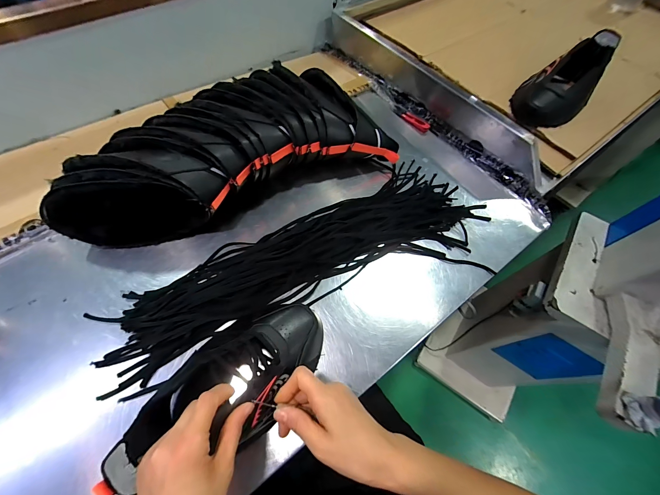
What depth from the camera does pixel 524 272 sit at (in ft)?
2.625

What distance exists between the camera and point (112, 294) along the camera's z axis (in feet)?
1.330

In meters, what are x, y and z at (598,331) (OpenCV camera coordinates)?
(0.502, 0.156, 0.521)

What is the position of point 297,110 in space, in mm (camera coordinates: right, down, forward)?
(-52, -224, 453)

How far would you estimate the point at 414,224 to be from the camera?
0.476 m

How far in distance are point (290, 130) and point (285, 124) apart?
0.012 metres

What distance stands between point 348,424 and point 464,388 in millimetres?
965

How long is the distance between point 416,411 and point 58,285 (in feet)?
3.548

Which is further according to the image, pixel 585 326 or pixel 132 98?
pixel 132 98

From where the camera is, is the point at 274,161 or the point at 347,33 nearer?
the point at 274,161

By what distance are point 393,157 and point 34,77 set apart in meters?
0.663

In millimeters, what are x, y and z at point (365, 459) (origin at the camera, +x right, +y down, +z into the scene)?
(32, 188, 247)

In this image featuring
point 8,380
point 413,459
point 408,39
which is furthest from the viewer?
point 408,39

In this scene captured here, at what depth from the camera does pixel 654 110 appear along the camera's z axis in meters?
0.896

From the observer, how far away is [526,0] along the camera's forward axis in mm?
791

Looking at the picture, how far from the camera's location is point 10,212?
45.4 centimetres

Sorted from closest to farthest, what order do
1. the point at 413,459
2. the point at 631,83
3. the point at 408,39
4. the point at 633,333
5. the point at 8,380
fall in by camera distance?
1. the point at 413,459
2. the point at 8,380
3. the point at 633,333
4. the point at 631,83
5. the point at 408,39

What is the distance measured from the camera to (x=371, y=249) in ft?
1.496

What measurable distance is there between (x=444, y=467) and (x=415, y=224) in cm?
32.9

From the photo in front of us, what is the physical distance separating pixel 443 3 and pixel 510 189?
2.198 ft

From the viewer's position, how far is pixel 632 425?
42.0 cm

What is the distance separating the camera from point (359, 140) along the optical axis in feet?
1.577

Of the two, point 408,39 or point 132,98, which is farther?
point 408,39
